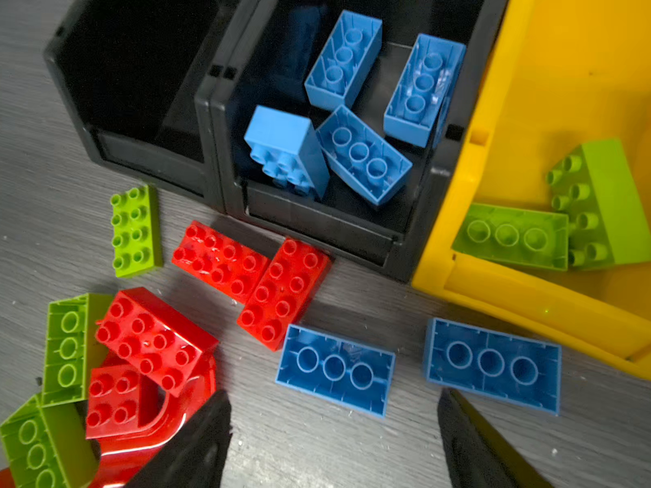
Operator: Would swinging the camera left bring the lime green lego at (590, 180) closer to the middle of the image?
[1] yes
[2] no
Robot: 2
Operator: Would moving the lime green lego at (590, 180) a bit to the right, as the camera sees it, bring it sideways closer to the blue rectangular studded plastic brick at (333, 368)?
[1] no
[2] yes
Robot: 1
